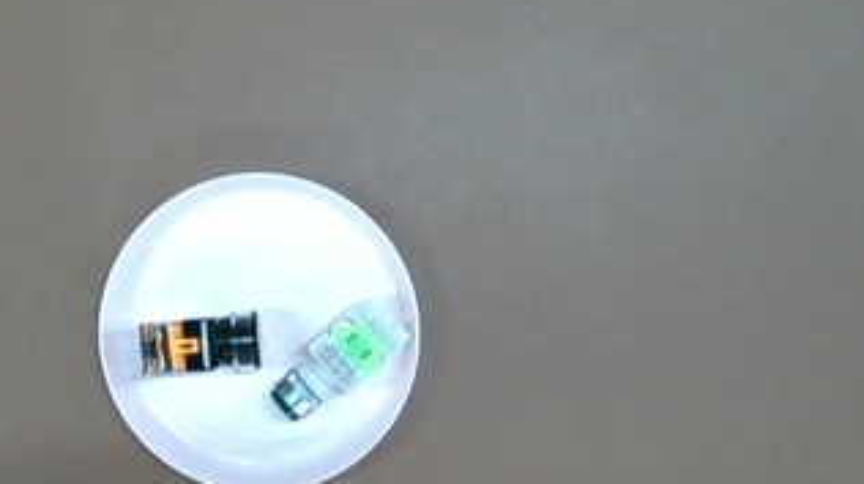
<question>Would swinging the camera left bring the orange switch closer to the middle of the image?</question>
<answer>Yes</answer>
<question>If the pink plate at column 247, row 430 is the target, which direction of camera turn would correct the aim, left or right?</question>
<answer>Left</answer>
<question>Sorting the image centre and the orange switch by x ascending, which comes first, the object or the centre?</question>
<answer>The object</answer>
